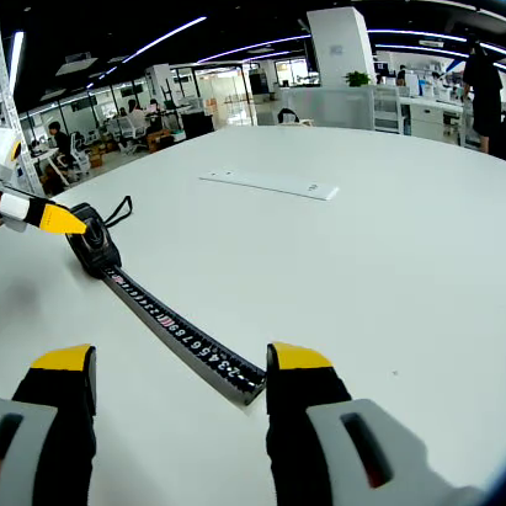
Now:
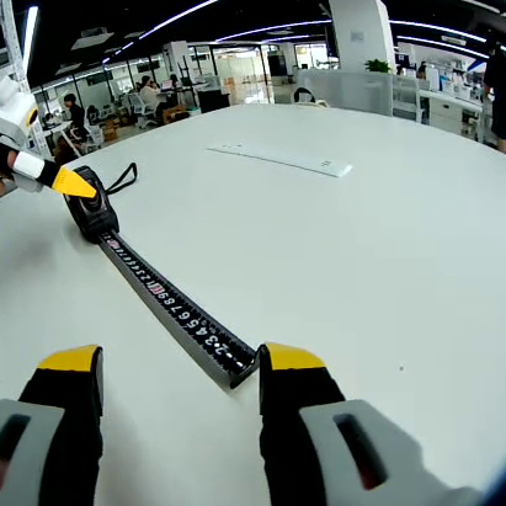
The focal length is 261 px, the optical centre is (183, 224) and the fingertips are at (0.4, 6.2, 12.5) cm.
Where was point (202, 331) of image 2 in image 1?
[214, 358]
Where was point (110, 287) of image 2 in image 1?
[119, 321]
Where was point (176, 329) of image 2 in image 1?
[190, 357]
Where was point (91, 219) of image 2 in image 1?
[95, 256]
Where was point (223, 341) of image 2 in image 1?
[234, 365]
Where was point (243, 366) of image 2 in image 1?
[254, 385]
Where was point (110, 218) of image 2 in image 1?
[112, 254]
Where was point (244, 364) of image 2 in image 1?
[255, 384]
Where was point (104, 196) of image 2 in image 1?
[105, 232]
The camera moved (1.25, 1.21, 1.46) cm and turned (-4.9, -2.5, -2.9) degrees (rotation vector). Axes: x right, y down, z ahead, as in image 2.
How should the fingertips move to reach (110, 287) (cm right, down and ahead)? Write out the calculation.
Match in image 1: (119, 321)
Lens distortion: small
With the camera's turn undone = (119, 321) rotated by (4.9, 2.5, 2.9) degrees = (128, 293)
Parallax in x = 128 - 110 = 18 px
Pixels from centre = 128 - 183 = -55 px
Depth = (focal length · move right - pixels from centre · move ahead) / parallax = (261 · 1.25 - (-55) · 1.46) / 18 = (326.25 - (-80.3)) / 18 = 406.55 / 18 = 22.6 cm
Right of the camera ≈ -6.7 cm
Down from the camera ≈ 5.8 cm
Offset = (right, down, depth) - fingertips = (-6.7, 5.8, 22.6) - (0.4, 6.2, 12.5) = (-7.1, -0.4, 10.1) cm
Between the fingers? no
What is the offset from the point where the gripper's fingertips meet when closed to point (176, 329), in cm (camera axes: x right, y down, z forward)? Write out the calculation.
Match in image 1: (190, 357)
Lens distortion: large, but it mostly cancels out here
With the camera's turn undone = (190, 357) rotated by (4.9, 2.5, 2.9) degrees = (195, 331)
Parallax in x = 195 - 176 = 19 px
Pixels from centre = 195 - 183 = 12 px
Depth = (focal length · move right - pixels from centre · move ahead) / parallax = (261 · 1.25 - 12 · 1.46) / 19 = (326.25 - 17.52) / 19 = 308.73 / 19 = 16.2 cm
Right of the camera ≈ -0.5 cm
Down from the camera ≈ 6.9 cm
Offset = (right, down, depth) - fingertips = (-0.5, 6.9, 16.2) - (0.4, 6.2, 12.5) = (-0.9, 0.7, 3.7) cm
Between the fingers? no
